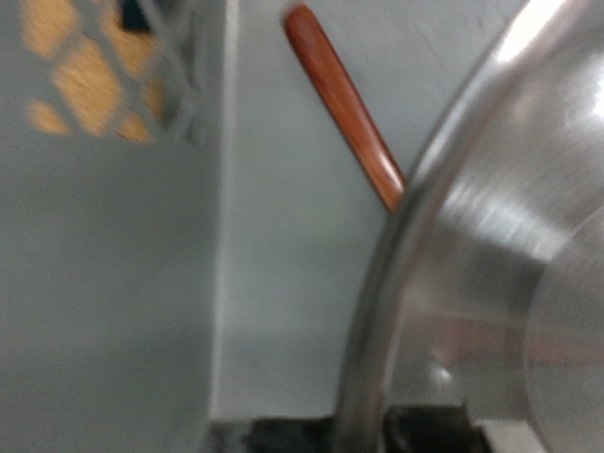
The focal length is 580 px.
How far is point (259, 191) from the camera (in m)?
0.22
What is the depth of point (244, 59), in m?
0.21
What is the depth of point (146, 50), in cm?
17.7
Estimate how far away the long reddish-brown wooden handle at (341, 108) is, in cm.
19.9
